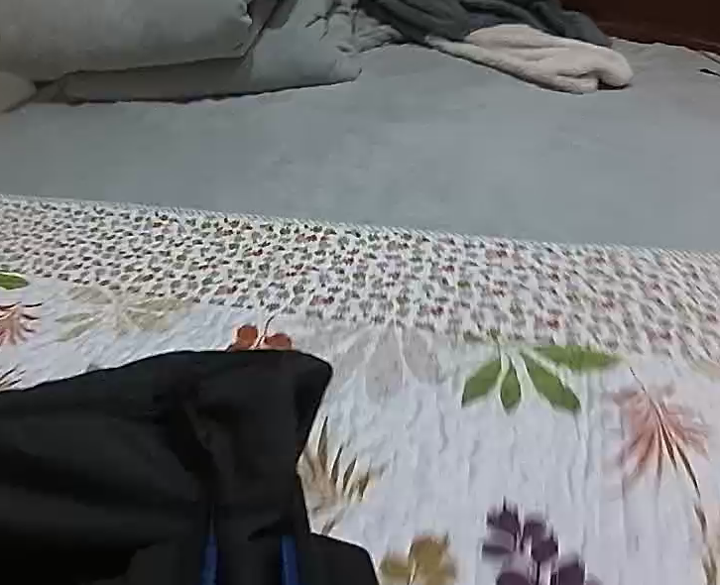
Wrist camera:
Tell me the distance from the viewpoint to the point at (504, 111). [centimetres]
96.8 centimetres
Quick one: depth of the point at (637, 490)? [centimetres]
36.3 centimetres
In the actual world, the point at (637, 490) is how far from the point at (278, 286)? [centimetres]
38.6 centimetres
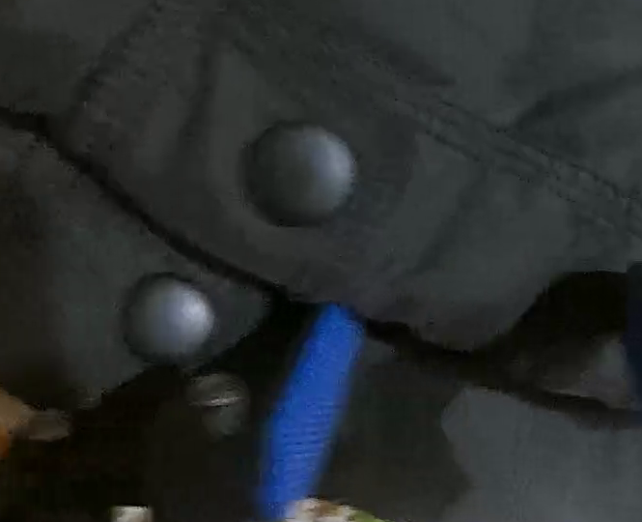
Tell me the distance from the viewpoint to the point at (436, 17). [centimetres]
11.8 centimetres
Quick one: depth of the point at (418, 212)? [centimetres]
11.6 centimetres
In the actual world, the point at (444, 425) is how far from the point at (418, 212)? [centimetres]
5.1 centimetres
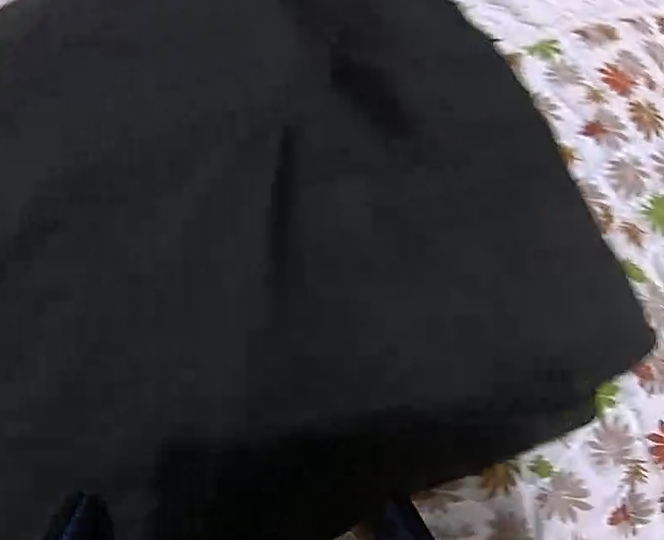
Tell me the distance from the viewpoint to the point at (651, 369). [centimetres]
13.9 centimetres
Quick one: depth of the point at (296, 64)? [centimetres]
17.0 centimetres
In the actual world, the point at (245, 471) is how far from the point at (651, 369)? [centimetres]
12.8 centimetres
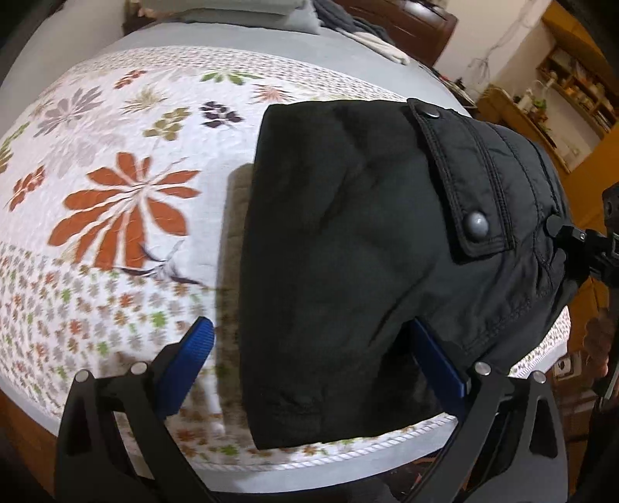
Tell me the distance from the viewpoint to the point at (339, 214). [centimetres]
12.7 centimetres
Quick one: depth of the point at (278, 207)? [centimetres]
13.9 centimetres
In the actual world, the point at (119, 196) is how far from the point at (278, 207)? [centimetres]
18.8 centimetres
